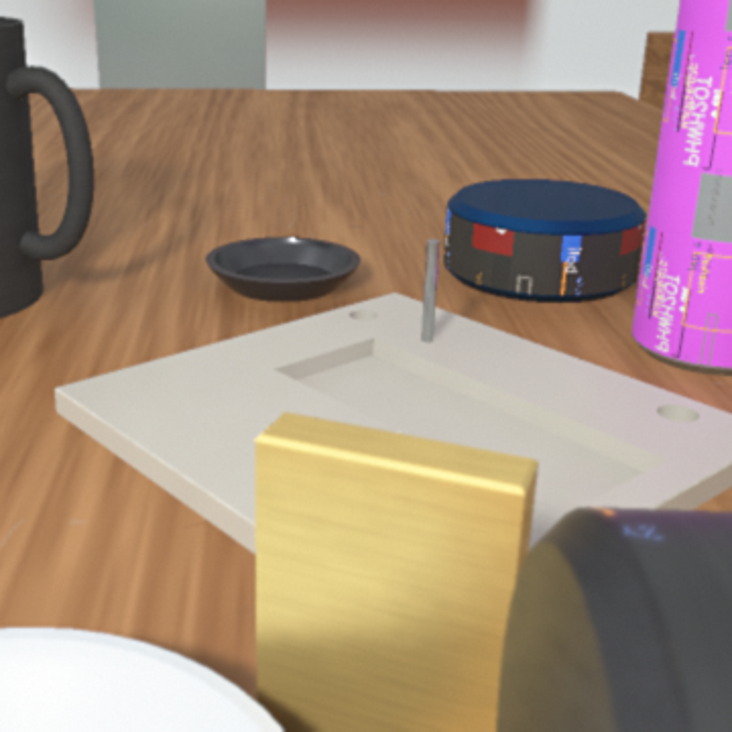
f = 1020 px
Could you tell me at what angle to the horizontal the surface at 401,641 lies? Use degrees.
90
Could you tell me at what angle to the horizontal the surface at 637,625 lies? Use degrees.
46
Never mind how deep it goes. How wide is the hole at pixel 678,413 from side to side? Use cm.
1.2
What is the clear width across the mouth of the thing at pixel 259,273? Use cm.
5.9
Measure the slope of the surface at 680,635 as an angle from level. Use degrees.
13
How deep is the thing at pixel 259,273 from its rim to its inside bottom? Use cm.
0.9
